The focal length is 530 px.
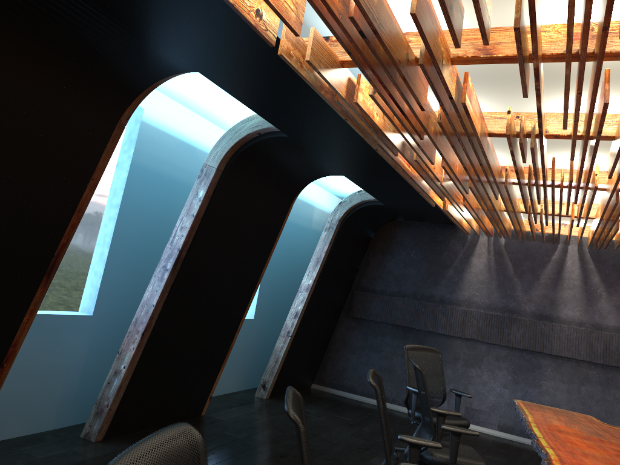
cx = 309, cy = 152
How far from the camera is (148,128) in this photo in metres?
5.98

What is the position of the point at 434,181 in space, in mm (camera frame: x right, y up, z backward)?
(1269, -291, -5416)

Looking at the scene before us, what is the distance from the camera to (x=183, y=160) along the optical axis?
21.6ft

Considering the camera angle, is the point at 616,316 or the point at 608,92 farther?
the point at 616,316

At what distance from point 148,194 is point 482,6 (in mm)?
4698

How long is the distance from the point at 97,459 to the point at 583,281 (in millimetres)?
6894

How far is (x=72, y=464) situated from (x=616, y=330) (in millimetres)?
7163

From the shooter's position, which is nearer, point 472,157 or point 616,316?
point 472,157

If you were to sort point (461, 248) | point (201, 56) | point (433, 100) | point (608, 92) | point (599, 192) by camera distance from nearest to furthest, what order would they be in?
1. point (608, 92)
2. point (201, 56)
3. point (433, 100)
4. point (599, 192)
5. point (461, 248)

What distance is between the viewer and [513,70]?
4.14m

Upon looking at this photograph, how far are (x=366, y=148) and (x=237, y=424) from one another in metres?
3.71

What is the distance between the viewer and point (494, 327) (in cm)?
827

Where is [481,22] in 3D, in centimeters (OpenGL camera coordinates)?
(74, 56, -230)

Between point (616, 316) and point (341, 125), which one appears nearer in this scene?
point (341, 125)

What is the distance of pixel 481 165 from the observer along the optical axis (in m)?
4.53

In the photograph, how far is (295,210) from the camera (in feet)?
30.9

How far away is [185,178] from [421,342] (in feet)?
15.8

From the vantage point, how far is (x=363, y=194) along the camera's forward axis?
8037 mm

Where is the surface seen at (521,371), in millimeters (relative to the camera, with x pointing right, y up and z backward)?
(3177, -3282, -7972)

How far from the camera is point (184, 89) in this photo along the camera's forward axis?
592cm

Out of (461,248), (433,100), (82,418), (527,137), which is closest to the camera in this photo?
(527,137)

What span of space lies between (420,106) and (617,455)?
323 cm

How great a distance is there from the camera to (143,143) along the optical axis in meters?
5.93
